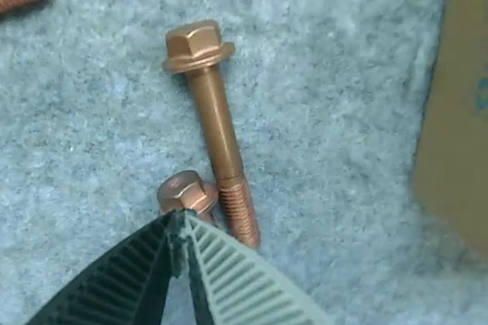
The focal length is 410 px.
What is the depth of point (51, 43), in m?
0.12
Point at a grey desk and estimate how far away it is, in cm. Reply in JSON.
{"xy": [40, 126], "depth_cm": 12.9}
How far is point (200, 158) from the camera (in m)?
0.13
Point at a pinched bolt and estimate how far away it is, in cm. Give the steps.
Position in the image: (187, 191)
Opposite edges: (159, 188), (217, 200)
Span in the image = sqrt((217 - 159)^2 + (200 - 188)^2) = 59 px
Physical span: about 1.9 cm
Distance = focal length * physical span / span in the image = 410 * 1.9 / 59 = 13.2 cm
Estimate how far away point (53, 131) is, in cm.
13.0
